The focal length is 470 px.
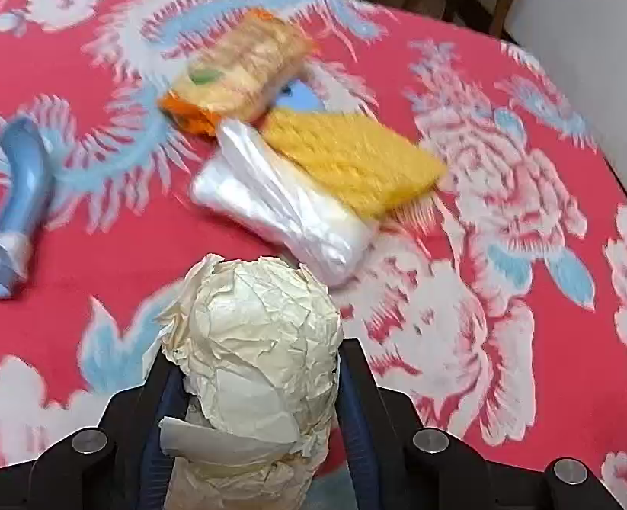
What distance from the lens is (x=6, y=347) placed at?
5.23 inches

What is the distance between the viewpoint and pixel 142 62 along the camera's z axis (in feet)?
0.781

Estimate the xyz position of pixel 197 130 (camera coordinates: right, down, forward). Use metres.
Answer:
(-0.054, -0.058, 0.210)

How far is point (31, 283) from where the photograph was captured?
149 millimetres

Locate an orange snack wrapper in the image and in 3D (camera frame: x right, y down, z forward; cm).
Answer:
(242, 68), at (-3.3, -9.1, 21.4)

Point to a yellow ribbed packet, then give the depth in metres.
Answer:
(353, 163), 0.176 metres

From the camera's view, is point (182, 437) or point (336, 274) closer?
point (182, 437)

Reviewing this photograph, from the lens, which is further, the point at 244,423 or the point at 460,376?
the point at 460,376

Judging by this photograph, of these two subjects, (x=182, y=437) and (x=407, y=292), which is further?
(x=407, y=292)

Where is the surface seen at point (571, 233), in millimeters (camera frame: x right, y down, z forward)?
(152, -11, 248)

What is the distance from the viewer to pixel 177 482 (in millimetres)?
102

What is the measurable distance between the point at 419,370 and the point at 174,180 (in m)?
0.127

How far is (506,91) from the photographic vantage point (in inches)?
13.18

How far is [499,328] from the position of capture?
7.63 inches

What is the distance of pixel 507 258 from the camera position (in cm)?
22.1

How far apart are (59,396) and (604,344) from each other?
0.795 ft

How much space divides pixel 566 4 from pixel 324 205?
64.14 inches

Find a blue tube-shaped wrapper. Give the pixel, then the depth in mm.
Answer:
(14, 216), 150 mm

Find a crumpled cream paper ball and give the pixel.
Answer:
[254,365]

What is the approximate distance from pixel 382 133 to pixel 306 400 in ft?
0.502

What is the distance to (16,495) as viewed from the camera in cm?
6.2

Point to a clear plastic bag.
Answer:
(284, 205)
